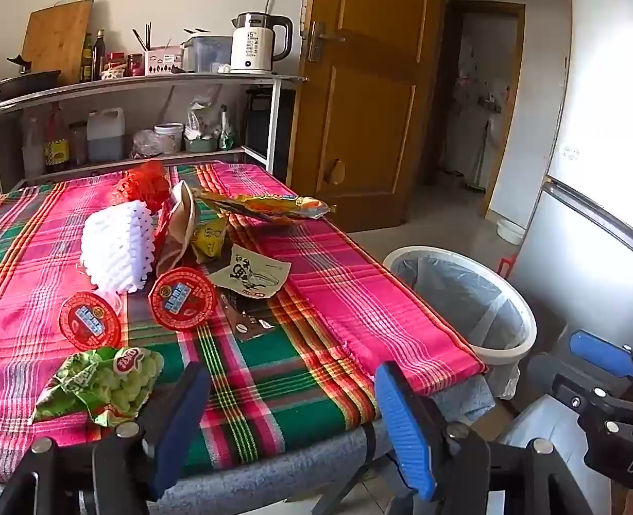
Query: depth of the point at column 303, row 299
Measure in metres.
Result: 0.257 metres
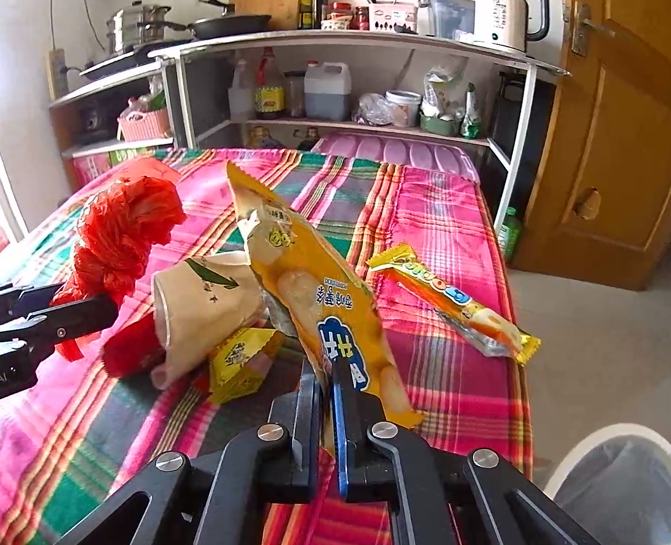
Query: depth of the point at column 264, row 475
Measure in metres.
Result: 0.063 metres
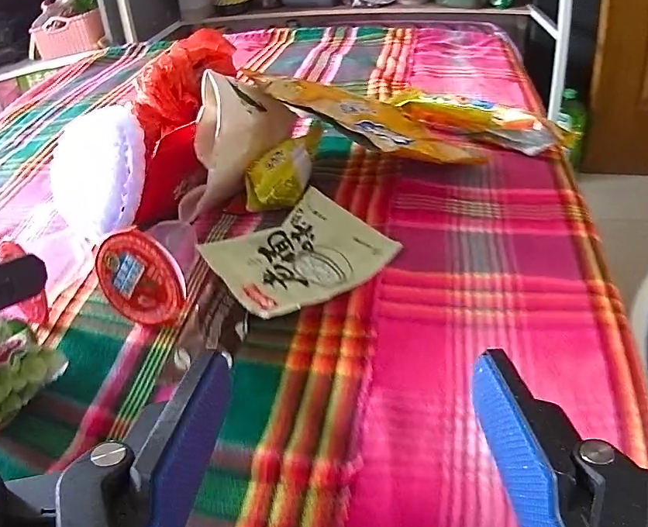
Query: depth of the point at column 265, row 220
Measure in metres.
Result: 0.250 metres
